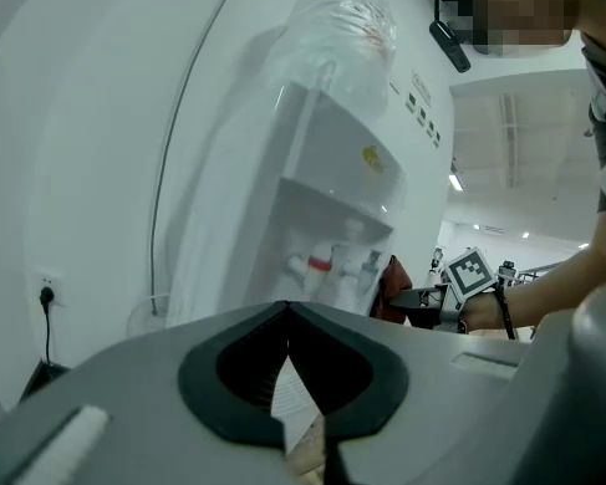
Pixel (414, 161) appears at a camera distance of 816 mm.
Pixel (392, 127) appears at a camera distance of 663 mm.
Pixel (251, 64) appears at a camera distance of 316 mm.
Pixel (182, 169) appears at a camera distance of 320 mm.
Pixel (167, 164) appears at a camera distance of 301 mm.
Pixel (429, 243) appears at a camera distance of 1159 mm.
